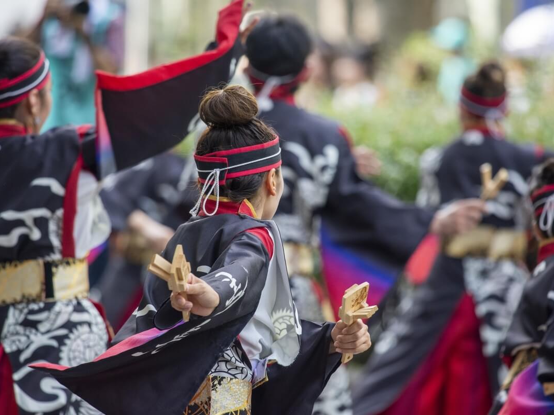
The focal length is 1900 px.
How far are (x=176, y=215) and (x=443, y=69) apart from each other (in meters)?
8.83

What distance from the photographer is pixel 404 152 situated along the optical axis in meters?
12.4

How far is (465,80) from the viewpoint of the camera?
10058 mm

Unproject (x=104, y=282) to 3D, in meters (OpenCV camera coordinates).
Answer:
(-1.17, 0.51, 12.90)

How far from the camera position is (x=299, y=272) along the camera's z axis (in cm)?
817

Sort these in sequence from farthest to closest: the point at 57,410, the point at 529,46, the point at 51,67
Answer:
the point at 529,46 > the point at 51,67 > the point at 57,410

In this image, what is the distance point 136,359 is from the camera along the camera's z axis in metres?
4.85

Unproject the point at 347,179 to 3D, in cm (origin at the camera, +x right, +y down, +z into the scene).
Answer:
(31, -12, 848)

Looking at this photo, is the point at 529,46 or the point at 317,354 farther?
the point at 529,46

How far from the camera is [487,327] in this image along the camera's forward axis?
9.50m

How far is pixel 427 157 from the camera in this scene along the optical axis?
1061cm

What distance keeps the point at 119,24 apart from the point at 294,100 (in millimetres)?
8089

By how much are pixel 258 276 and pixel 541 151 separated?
533cm

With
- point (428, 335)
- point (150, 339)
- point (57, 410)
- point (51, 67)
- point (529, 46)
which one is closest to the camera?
point (150, 339)

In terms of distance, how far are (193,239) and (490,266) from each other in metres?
4.90

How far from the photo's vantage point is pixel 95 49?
14.8m

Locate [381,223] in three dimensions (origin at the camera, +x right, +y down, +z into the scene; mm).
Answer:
(476, 72, 8670)

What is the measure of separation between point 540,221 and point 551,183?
0.14 metres

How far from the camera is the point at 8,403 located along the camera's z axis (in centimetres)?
619

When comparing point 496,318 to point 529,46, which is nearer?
point 496,318

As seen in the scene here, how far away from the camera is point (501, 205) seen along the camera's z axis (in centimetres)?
973

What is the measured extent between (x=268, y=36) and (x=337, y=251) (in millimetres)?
1159

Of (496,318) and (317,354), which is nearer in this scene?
(317,354)
